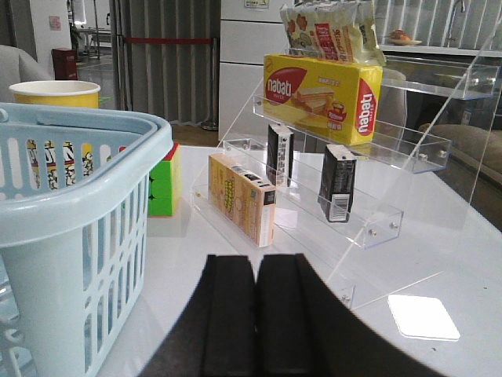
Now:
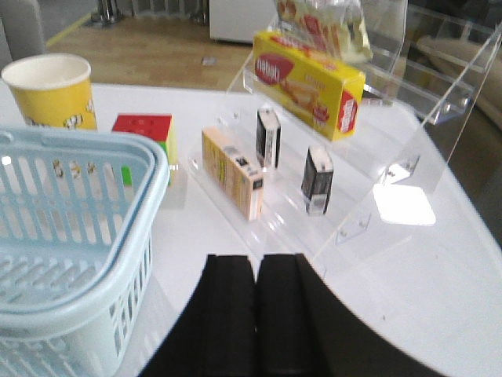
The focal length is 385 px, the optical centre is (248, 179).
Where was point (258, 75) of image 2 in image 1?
[268, 96]
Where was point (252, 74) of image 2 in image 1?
[263, 97]
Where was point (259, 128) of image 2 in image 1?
[270, 141]
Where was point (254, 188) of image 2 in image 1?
[265, 203]
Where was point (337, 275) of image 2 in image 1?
[368, 300]
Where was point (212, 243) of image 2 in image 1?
hidden
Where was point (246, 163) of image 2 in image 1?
[257, 178]
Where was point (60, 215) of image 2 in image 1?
hidden
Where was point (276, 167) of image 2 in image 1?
[289, 184]
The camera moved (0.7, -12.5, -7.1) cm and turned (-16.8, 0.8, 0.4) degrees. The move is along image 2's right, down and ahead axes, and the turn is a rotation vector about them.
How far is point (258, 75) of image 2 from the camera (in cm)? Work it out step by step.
Match in image 1: (268, 96)
Lens distortion: small
Without the rotation = (268, 96) rotated by (16.8, -0.8, -0.4) degrees = (264, -34)
Disparity in y = -34 - 75 = -109 px
Pixels from centre = -34 - 179 = -213 px
Depth = (focal length * move down - pixels from centre * move ahead) / disparity = (385 * (-12.5) - (-213) * (-7.1)) / (-109) = (-4812.5 - 1512.3) / (-109) = -6324.8 / (-109) = 58.0 cm
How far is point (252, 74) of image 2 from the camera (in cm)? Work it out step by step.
Match in image 1: (263, 97)
Lens distortion: small
Without the rotation = (263, 97) rotated by (16.8, -0.8, -0.4) degrees = (258, -33)
Disparity in y = -33 - 74 = -107 px
Pixels from centre = -33 - 179 = -212 px
Depth = (focal length * move down - pixels from centre * move ahead) / disparity = (385 * (-12.5) - (-212) * (-7.1)) / (-107) = (-4812.5 - 1505.2) / (-107) = -6317.7 / (-107) = 59.0 cm
